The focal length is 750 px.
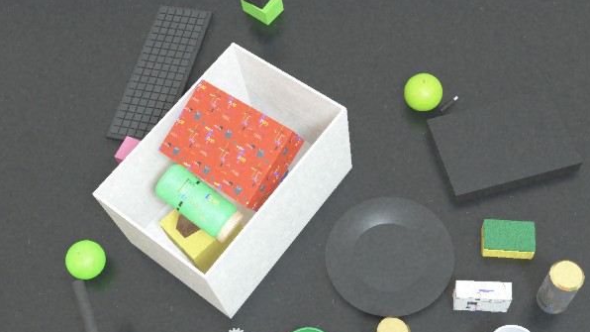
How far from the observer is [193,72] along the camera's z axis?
5.391ft

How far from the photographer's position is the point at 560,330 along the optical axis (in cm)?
129.9

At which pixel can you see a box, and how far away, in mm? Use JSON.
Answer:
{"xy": [232, 146], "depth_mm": 1279}

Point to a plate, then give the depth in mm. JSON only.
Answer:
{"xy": [389, 256], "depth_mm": 1392}

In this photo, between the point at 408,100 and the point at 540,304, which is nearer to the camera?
the point at 540,304

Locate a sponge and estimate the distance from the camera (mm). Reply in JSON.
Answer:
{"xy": [508, 239], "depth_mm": 1345}

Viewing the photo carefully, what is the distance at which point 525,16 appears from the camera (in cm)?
161.6

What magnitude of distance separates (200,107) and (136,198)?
0.720 ft

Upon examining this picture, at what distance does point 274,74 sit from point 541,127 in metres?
0.526

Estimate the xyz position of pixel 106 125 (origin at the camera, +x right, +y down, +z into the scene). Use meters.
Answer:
(-0.405, -0.087, 1.603)

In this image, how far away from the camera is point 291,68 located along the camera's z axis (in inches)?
63.74

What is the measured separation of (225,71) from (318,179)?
0.272 metres

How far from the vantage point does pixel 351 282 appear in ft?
4.492

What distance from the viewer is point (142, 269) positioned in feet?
4.718

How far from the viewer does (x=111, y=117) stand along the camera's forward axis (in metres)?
1.612

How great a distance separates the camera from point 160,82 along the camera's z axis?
161.9cm

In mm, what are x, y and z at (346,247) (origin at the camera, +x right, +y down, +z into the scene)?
(97, 152, 1405)

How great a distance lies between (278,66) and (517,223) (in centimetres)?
60.3
